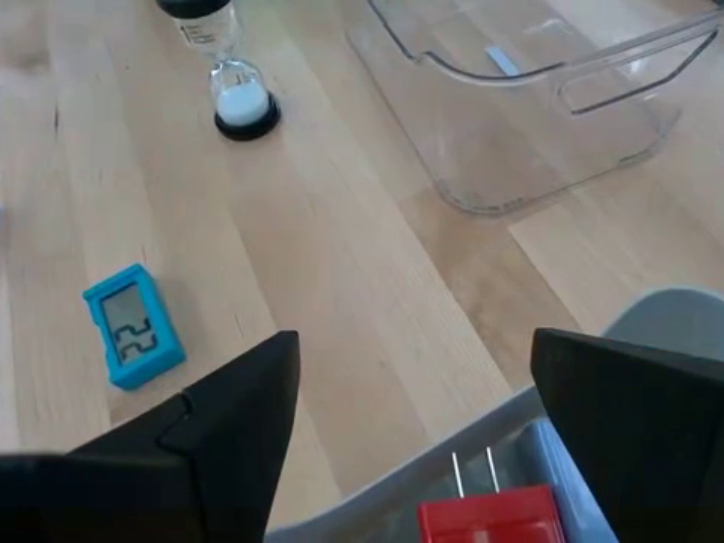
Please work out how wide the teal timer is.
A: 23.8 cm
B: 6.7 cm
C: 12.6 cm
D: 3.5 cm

D

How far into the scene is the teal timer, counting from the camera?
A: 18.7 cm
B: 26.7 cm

B

